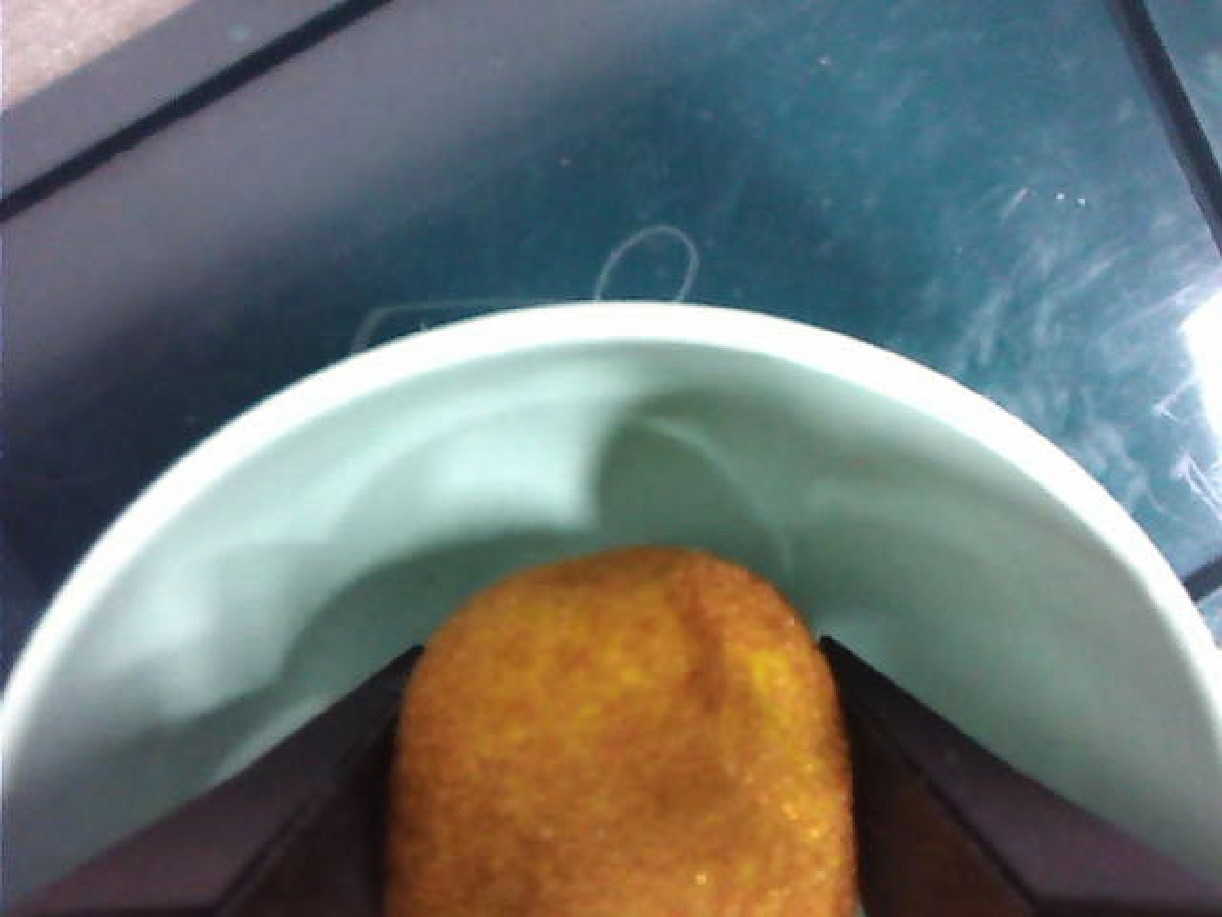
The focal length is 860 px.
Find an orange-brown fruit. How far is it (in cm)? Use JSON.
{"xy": [621, 746], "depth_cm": 8.8}
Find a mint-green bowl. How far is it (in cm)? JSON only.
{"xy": [478, 440], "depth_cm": 11.7}
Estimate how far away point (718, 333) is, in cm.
8.0
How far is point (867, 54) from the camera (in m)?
0.136
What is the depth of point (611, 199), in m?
0.134
